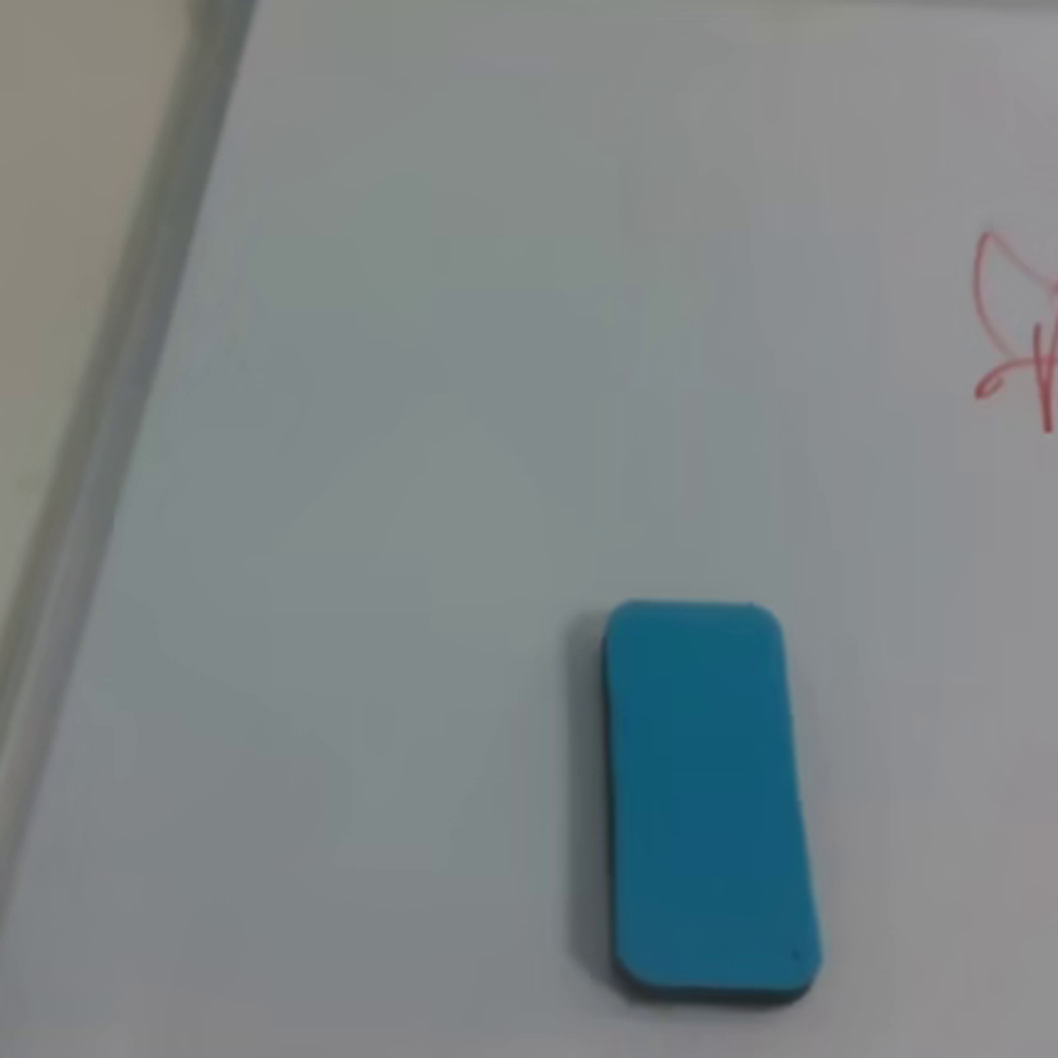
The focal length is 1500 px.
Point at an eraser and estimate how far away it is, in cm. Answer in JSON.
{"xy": [714, 913], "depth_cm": 35.7}
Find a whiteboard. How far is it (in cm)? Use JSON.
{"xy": [593, 298], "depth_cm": 51.0}
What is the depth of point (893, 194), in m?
0.546
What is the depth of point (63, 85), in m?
0.595
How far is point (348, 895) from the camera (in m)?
0.369
